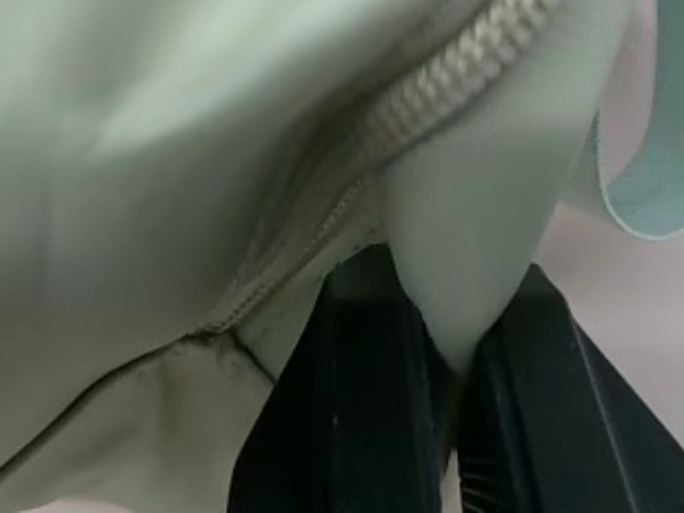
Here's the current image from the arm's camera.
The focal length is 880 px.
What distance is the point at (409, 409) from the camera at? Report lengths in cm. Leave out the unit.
6.5
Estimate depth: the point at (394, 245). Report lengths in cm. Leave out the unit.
7.3
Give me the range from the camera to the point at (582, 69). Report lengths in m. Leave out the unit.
0.068
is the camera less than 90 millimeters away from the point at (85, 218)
Yes
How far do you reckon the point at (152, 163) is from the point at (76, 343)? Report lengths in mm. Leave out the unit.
20
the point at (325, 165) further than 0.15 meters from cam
No
